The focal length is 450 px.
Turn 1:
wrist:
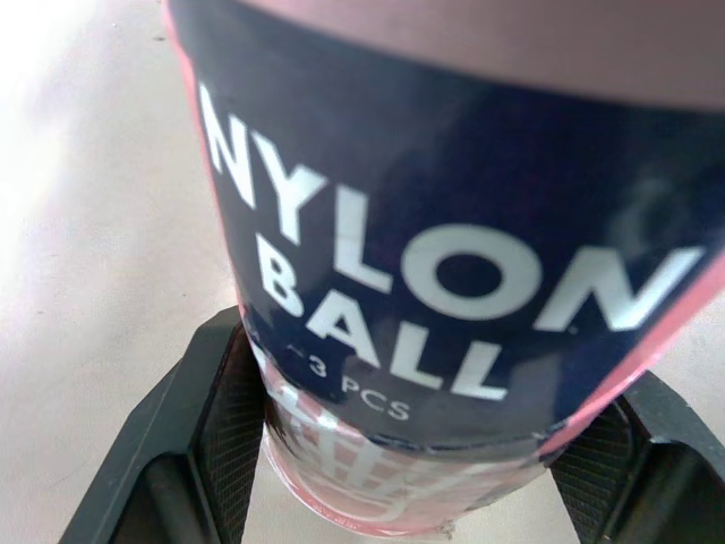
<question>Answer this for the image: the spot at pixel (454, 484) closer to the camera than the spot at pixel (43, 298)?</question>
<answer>Yes</answer>
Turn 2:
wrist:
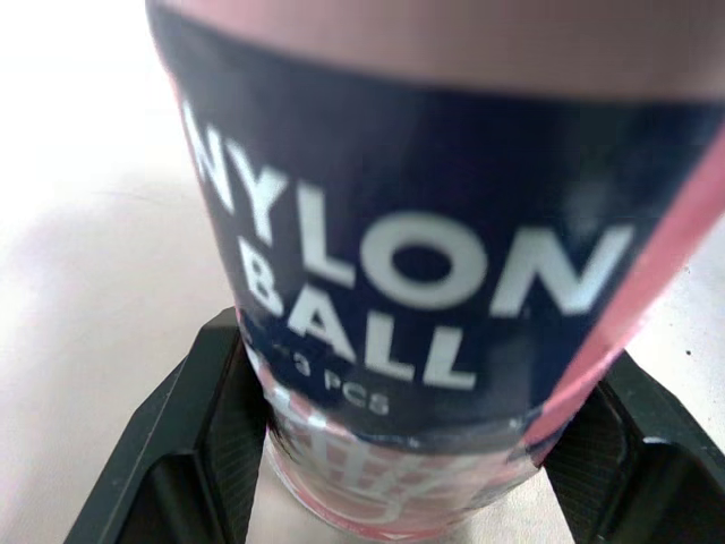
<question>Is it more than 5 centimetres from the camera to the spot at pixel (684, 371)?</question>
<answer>Yes</answer>
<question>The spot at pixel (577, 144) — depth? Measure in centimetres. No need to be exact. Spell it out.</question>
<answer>Four centimetres</answer>
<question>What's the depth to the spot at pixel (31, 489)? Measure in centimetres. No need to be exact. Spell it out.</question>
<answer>Nine centimetres</answer>
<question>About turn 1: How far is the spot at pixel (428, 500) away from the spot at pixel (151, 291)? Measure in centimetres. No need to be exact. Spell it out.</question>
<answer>Nine centimetres</answer>
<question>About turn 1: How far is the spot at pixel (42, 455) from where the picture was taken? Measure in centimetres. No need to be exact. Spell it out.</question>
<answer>Eleven centimetres</answer>
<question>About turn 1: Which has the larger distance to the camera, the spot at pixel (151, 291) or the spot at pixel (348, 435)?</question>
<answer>The spot at pixel (151, 291)</answer>
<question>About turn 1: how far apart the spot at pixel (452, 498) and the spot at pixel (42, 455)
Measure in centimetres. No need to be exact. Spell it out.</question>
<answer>Ten centimetres</answer>
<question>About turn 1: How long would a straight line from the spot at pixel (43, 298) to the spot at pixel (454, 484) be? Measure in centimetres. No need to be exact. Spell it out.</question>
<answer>Twelve centimetres</answer>
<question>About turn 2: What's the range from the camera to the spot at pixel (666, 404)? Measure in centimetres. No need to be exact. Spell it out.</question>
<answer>Six centimetres</answer>
